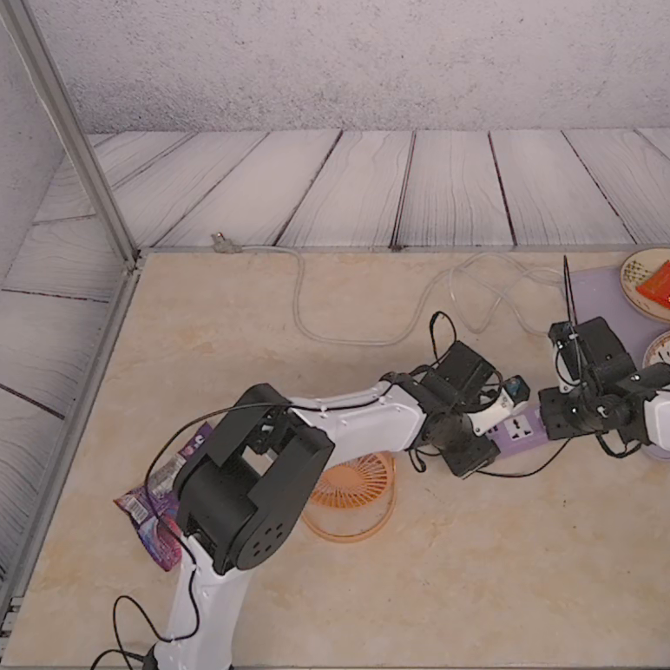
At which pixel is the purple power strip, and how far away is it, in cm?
(525, 429), 95.3 cm
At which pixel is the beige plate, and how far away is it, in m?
(637, 269), 1.183 m
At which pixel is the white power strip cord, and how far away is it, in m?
(476, 267), 1.220 m
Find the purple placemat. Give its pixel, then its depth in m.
(599, 292), 1.162 m
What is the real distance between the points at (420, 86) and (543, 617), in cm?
77.1
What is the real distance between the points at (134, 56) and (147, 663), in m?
0.812
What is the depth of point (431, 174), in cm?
113.8
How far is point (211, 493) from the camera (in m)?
0.534
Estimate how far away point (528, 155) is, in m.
1.105
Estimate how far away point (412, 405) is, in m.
0.689
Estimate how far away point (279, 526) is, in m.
0.539
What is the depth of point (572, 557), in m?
0.865
